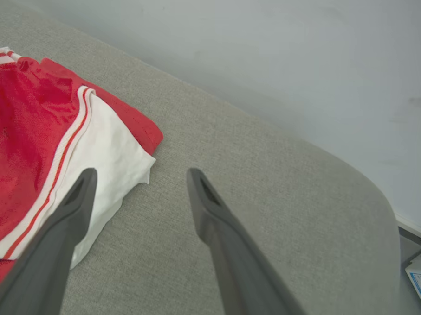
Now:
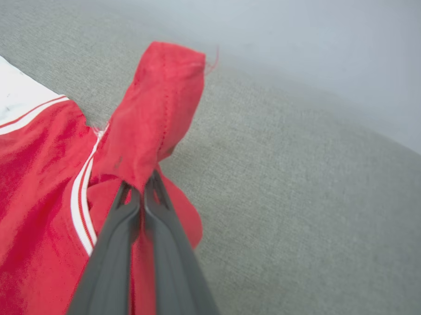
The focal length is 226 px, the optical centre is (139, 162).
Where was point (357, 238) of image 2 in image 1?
[273, 244]
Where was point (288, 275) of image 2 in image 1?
[209, 282]
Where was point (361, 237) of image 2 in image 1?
[277, 244]
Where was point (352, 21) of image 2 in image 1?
[286, 36]
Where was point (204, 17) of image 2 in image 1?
[153, 25]
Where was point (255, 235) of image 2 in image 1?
[181, 247]
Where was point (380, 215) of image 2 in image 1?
[296, 222]
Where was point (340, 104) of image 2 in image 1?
[280, 110]
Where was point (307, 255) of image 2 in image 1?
hidden
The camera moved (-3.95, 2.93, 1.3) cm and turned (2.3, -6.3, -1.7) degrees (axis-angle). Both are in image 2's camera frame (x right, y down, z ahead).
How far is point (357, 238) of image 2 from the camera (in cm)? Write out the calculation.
In image 1: (273, 244)
Lens distortion: too large to triangulate
Estimated depth ≈ 20.1 cm
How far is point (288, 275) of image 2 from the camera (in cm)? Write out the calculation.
In image 1: (209, 282)
Lens distortion: small
Corrected for the turn = (209, 282) rotated by (-2.3, 6.3, 1.7) degrees = (235, 302)
Disparity in x = 235 - 288 = -53 px
Pixels from centre = 235 - 139 = 96 px
Depth = (focal length * move right - pixels from centre * move ahead) / disparity = (226 * (-3.95) - 96 * 1.3) / (-53) = (-892.7 - 124.8) / (-53) = -1017.5 / (-53) = 19.2 cm
